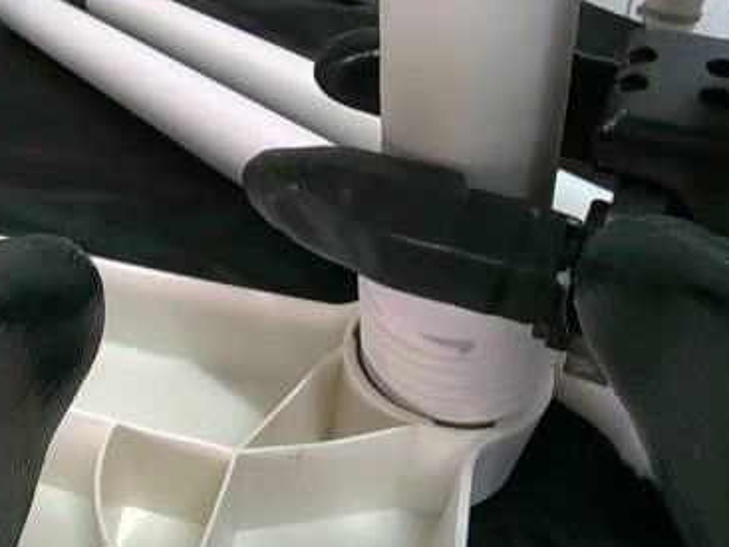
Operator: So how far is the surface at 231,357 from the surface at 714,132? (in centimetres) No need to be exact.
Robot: 14 centimetres
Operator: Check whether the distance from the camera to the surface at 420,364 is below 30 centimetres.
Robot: yes
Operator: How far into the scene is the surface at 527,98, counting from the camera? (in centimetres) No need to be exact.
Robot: 16 centimetres
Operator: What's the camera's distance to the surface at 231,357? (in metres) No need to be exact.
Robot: 0.24 metres
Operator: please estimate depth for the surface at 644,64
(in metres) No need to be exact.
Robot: 0.17 metres
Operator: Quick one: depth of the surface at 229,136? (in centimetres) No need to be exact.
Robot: 31 centimetres
